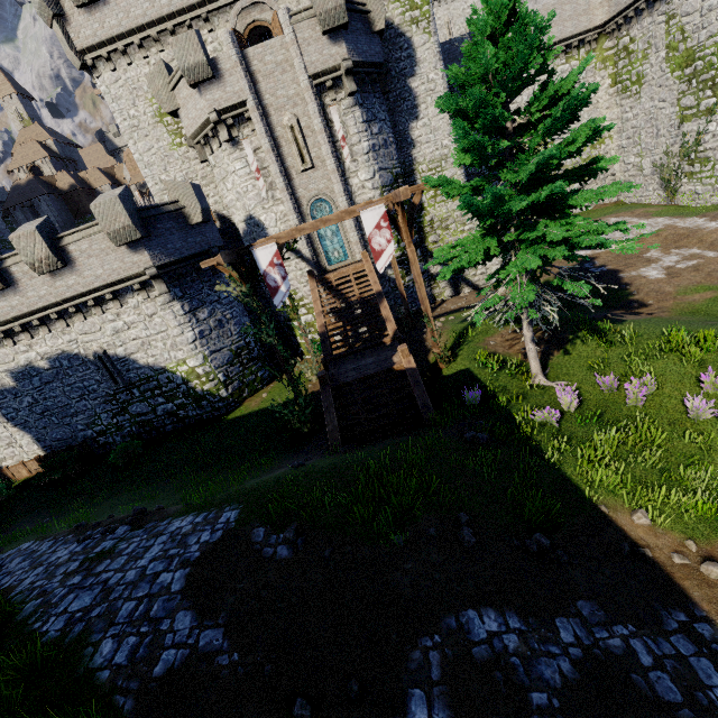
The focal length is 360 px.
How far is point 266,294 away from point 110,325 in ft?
29.7

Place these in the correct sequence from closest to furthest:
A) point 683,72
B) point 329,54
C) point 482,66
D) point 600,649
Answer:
point 600,649, point 482,66, point 329,54, point 683,72

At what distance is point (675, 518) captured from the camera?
6871 mm

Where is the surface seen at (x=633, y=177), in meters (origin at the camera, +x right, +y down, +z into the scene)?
(22.73, -15.01, 29.75)

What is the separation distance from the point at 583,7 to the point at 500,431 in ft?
117

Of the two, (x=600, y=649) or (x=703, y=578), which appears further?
(x=703, y=578)

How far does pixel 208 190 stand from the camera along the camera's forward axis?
23.0m

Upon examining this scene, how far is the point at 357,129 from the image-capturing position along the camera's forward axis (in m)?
19.4

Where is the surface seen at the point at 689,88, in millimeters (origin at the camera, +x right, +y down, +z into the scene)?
(21440, -17582, 23297)

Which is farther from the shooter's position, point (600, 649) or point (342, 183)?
point (342, 183)

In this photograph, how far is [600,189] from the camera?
9203 mm

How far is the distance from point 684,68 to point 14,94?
8553 cm

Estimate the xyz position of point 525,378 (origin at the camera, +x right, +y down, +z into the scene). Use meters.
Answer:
(5.70, 0.67, 12.27)

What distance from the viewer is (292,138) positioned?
62.9ft

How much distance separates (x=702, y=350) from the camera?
1020 cm

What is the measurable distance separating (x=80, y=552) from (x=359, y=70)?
2278cm

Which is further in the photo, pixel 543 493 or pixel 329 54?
pixel 329 54

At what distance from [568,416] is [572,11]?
112 feet

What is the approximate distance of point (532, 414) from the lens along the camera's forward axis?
33.5 feet

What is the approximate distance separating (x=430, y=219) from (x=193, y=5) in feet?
57.2

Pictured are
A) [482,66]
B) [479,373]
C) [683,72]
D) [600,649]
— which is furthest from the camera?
[683,72]

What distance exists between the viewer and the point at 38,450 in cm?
2070

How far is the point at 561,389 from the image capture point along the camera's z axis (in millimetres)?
10344
